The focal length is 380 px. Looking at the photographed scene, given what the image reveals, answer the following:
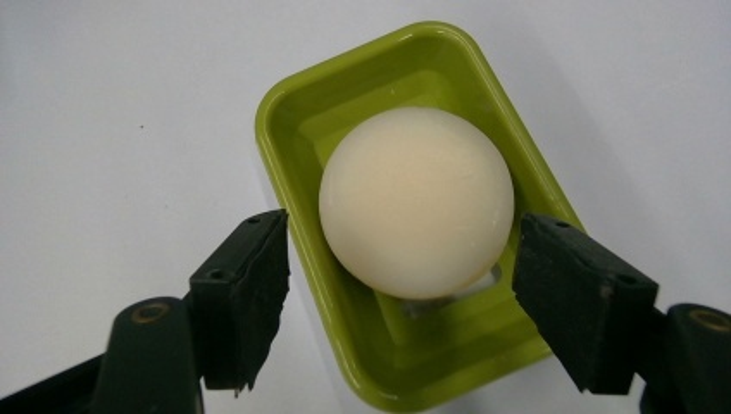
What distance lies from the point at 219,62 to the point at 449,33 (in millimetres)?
122

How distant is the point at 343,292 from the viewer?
136 millimetres

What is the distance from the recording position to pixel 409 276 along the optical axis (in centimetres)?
11.8

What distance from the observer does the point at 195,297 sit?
66mm

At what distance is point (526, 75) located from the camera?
178mm

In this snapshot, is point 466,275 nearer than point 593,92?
Yes

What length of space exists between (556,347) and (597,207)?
10.3 centimetres

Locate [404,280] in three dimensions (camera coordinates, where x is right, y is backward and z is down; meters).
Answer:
(0.012, -0.119, 0.023)

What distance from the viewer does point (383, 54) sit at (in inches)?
5.85

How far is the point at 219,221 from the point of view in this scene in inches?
6.94

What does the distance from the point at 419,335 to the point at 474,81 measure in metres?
0.10

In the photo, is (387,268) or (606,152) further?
(606,152)

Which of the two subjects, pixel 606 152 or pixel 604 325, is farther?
pixel 606 152

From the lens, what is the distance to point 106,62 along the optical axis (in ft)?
0.67

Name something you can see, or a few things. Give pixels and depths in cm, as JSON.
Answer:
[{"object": "green dish", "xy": [302, 130], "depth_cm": 16.1}, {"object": "round cream soap", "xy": [416, 199], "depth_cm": 11.9}]

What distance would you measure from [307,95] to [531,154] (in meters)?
0.09

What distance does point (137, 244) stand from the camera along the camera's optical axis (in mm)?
178

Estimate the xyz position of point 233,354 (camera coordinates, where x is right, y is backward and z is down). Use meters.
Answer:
(-0.024, -0.069, 0.027)
